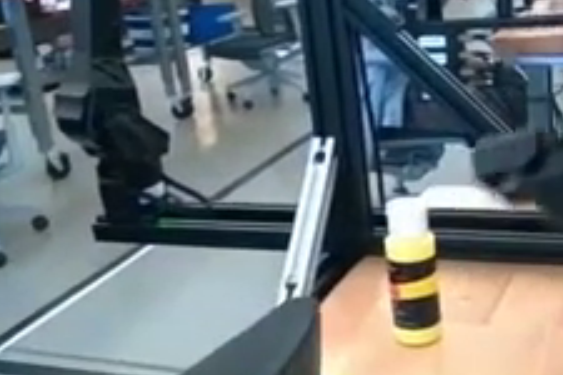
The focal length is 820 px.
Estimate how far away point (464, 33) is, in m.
2.009
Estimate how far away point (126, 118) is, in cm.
76.0
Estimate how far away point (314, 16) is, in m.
0.661
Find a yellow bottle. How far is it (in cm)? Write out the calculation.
Pixel: (409, 241)
Endpoints: (408, 198), (417, 345)
Size in the image = √((417 - 408)² + (345 - 198)²) = 147 px
True size ≈ 10.2 cm
Depth = focal length × true size / size in the image = 820 × 10.2 / 147 = 56.9 cm
